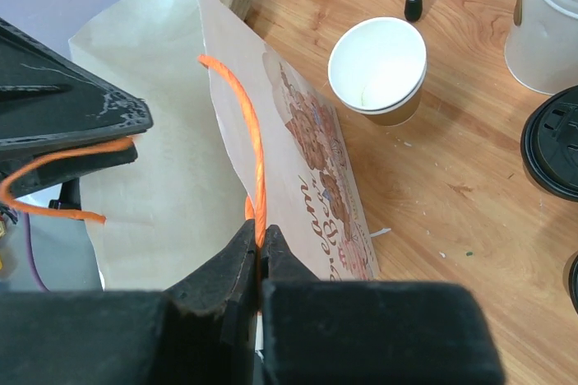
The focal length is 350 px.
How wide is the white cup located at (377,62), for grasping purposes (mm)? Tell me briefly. About 90 millimeters across.
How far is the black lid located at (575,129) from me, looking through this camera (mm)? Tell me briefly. That's 254 millimeters.
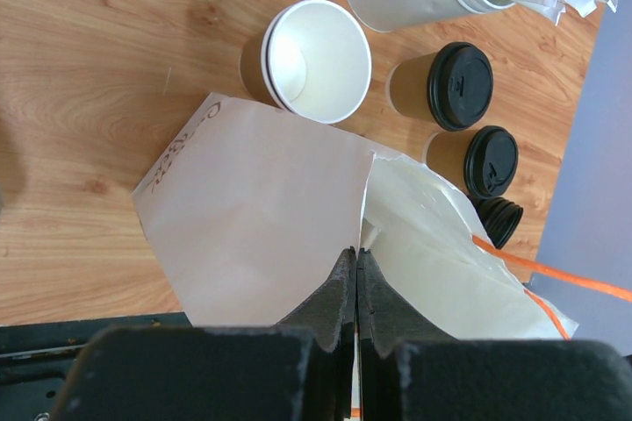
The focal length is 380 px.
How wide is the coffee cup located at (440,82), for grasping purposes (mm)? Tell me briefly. About 111 millimeters across.
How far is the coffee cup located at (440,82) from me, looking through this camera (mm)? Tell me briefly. That's 373 millimeters.
